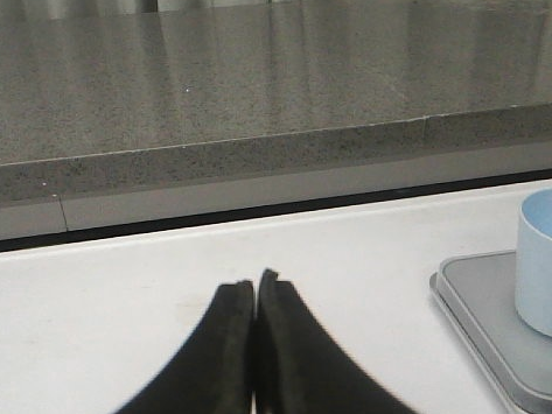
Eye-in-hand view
Of the two, pixel 8,288 and the scale seen at 498,342, the one nearest the camera is the scale seen at 498,342.
The z-distance from the camera to pixel 397,195 is 64 centimeters.
Seen from the camera, of pixel 173,152 and pixel 71,23 the further one is pixel 71,23.
